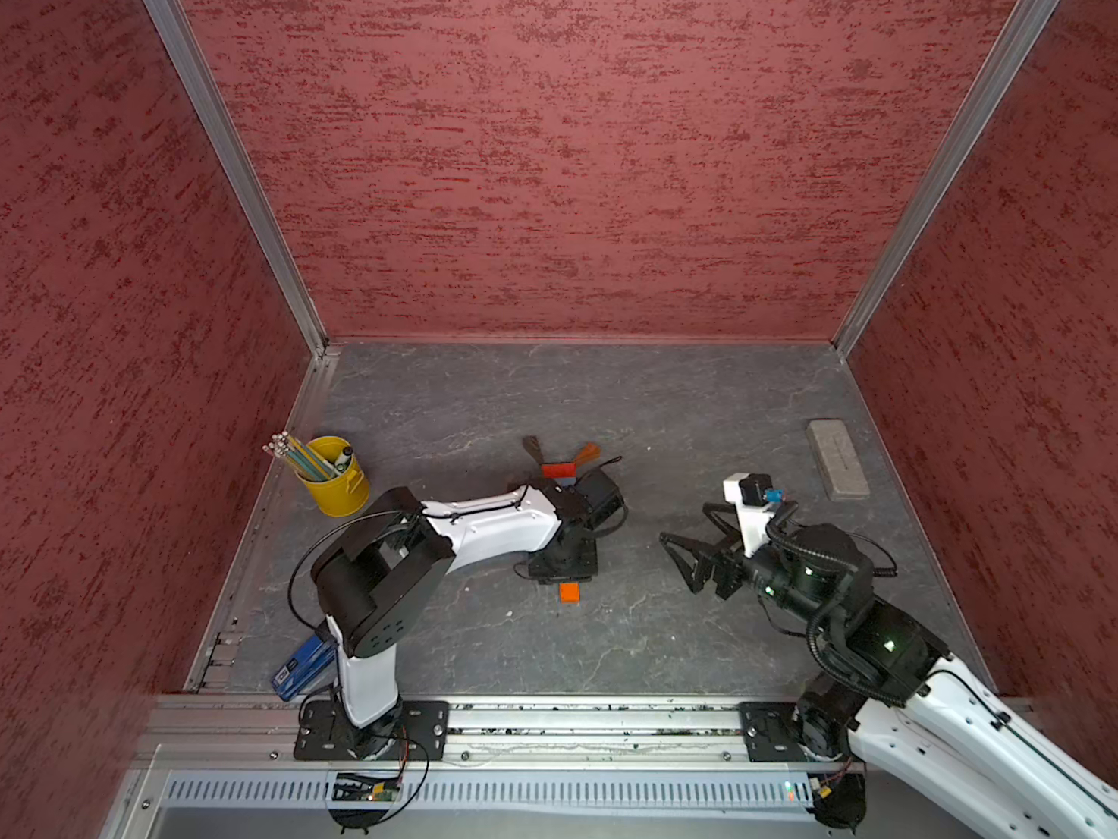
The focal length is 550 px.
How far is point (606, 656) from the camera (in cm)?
82.3
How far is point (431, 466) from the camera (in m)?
1.032
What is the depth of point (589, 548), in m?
0.816
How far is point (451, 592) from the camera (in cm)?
88.3
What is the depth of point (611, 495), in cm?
75.0
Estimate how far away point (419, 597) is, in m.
0.484
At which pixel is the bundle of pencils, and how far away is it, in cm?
(306, 459), 87.8 cm
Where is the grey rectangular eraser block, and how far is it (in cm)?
(830, 438), 103.7 cm
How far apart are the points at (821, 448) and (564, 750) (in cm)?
67.8
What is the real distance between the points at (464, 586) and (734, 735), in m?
0.446
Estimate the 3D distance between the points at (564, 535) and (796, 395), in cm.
70.8
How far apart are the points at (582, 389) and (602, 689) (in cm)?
56.6
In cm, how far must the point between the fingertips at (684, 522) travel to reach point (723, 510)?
5.6
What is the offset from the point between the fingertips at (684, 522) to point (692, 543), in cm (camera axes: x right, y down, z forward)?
-0.8, 0.7, -7.7
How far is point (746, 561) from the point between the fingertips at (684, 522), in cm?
10.9
